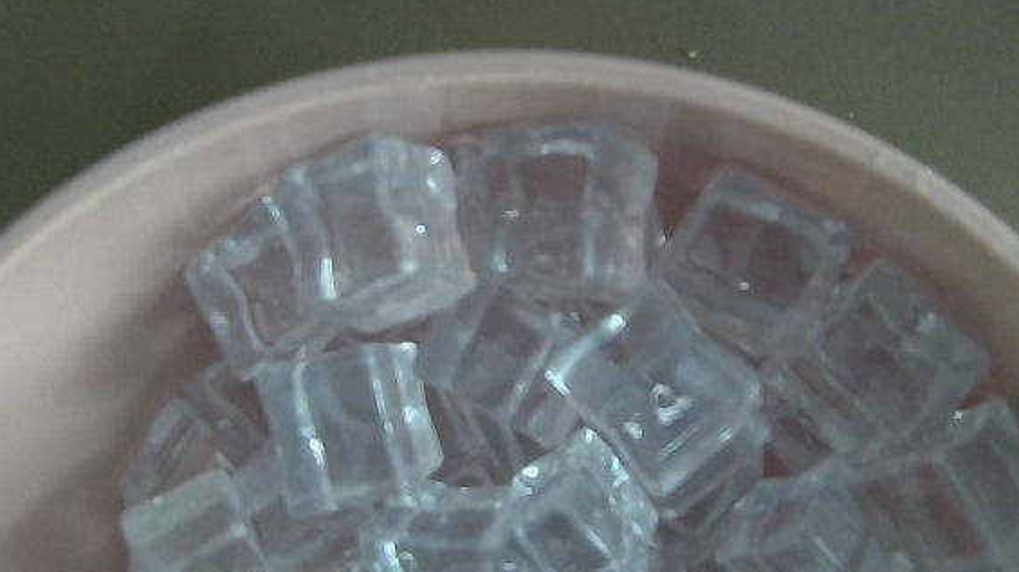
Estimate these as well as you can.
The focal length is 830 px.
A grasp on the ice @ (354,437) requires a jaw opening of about 2.5 centimeters.
